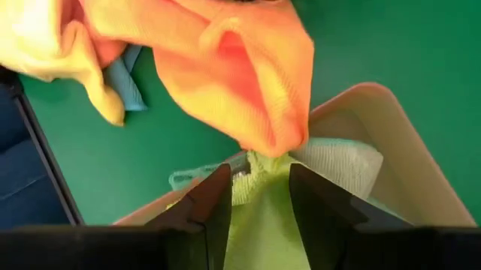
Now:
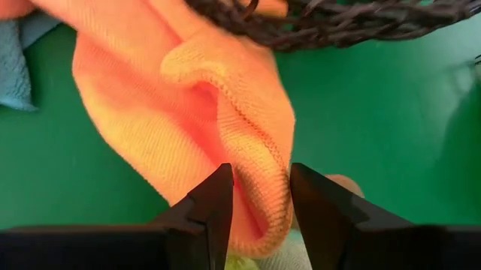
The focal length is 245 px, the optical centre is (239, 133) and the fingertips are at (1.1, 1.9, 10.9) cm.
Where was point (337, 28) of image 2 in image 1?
out of view
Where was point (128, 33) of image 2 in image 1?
[180, 35]
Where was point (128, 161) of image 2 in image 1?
[201, 120]
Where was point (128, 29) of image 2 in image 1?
[177, 31]
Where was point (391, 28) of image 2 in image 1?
out of view
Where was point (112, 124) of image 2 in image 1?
[190, 100]
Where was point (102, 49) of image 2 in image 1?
[169, 53]
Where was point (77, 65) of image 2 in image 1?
[160, 71]
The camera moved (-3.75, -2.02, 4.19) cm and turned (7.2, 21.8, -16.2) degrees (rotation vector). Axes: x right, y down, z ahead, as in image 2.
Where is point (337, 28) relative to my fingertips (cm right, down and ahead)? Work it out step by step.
In image 1: out of view, so can't triangulate
Depth ~ 11.5 cm
Right of the camera = (x - centre x) * depth / focal length = (337 - 239) * 11.5 / 245 = 4.6 cm
Down from the camera = (y - centre y) * depth / focal length = (28 - 133) * 11.5 / 245 = -4.9 cm
Offset = (right, down, depth) - fingertips = (4.6, -4.9, 11.5) - (1.1, 1.9, 10.9) = (3.5, -6.8, 0.6) cm
Is that point where the fingertips would close? no
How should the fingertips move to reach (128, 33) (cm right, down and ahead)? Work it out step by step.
In image 1: (180, 35)
Lens distortion: small
Without the rotation = (180, 35) rotated by (-7.2, -21.8, 16.2) degrees = (104, 29)
Parallax in x = 104 - 128 = -24 px
Pixels from centre = 104 - 239 = -135 px
Depth = (focal length * move right - pixels from centre * move ahead) / parallax = (245 * (-3.75) - (-135) * 4.19) / (-24) = (-918.75 - (-565.65)) / (-24) = -353.1 / (-24) = 14.7 cm
Right of the camera = (x - centre x) * depth / focal length = (128 - 239) * 14.7 / 245 = -6.7 cm
Down from the camera = (y - centre y) * depth / focal length = (33 - 133) * 14.7 / 245 = -6.0 cm
Offset = (right, down, depth) - fingertips = (-6.7, -6.0, 14.7) - (1.1, 1.9, 10.9) = (-7.8, -7.9, 3.8) cm
Is that point where the fingertips would close? no
